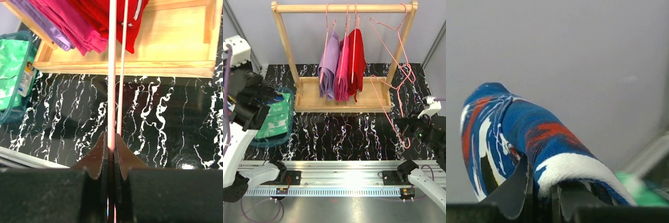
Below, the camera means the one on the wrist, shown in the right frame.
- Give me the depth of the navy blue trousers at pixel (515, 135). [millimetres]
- Roughly 140 mm.
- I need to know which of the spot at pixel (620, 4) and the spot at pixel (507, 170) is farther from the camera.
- The spot at pixel (620, 4).
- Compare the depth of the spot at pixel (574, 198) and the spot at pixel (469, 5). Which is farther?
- The spot at pixel (469, 5).
